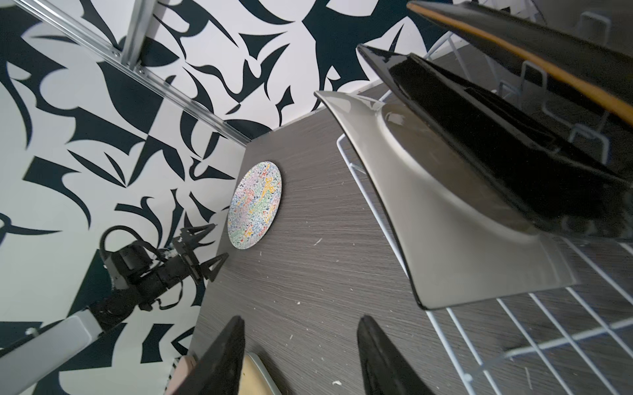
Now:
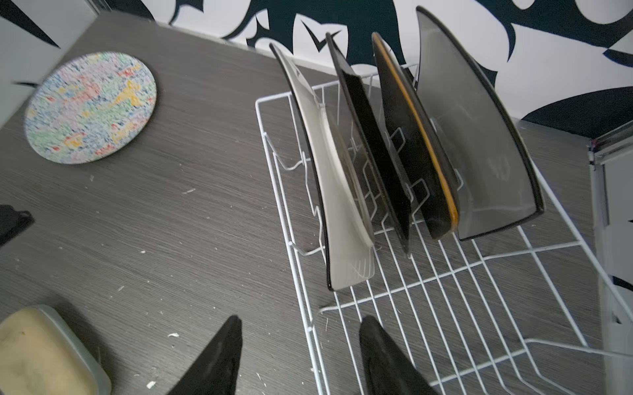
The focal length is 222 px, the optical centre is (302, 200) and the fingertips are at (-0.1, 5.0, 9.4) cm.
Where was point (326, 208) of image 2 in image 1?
[390, 209]
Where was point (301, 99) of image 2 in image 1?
[347, 120]
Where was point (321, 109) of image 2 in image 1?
[376, 114]
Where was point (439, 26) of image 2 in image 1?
out of view
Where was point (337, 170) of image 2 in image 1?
[403, 160]
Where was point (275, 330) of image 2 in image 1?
[445, 383]
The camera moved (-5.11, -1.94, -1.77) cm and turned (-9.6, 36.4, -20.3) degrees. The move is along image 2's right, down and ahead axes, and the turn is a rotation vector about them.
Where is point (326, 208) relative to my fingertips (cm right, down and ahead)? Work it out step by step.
Same point in image 1: (390, 209)
Lens distortion: small
Corrected for the turn = (390, 209) rotated by (9.6, -36.4, 20.3) degrees = (244, 175)
Shift in x = 244 - 326 = -82 px
Pixels from centre = 244 - 302 = -58 px
Depth = (focal length · move right - pixels from centre · move ahead) / shift = (222 · (-5.11) - (-58) · (-1.77)) / (-82) = (-1134.42 - 102.66) / (-82) = -1237.08 / (-82) = 15.1 cm
Right of the camera = (x - centre x) · depth / focal length = (326 - 302) · 15.1 / 222 = 1.6 cm
Down from the camera = (y - centre y) · depth / focal length = (208 - 200) · 15.1 / 222 = 0.5 cm
Offset = (right, down, depth) - fingertips = (1.6, 0.5, 15.1) - (-0.1, 5.0, 9.4) = (1.7, -4.5, 5.7) cm
Would the fingertips close on that exact spot? no
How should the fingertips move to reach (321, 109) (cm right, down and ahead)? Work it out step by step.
Same point in image 1: (376, 114)
Lens distortion: small
Corrected for the turn = (376, 114) rotated by (9.6, -36.4, 20.3) degrees = (267, 80)
Shift in x = 267 - 321 = -54 px
Pixels from centre = 267 - 302 = -35 px
Depth = (focal length · move right - pixels from centre · move ahead) / shift = (222 · (-5.11) - (-35) · (-1.77)) / (-54) = (-1134.42 - 61.95) / (-54) = -1196.37 / (-54) = 22.2 cm
Right of the camera ≈ 1.9 cm
Down from the camera ≈ -8.6 cm
Offset = (right, down, depth) - fingertips = (1.9, -8.6, 22.2) - (-0.1, 5.0, 9.4) = (2.0, -13.6, 12.8) cm
Would the fingertips close on that exact spot? no
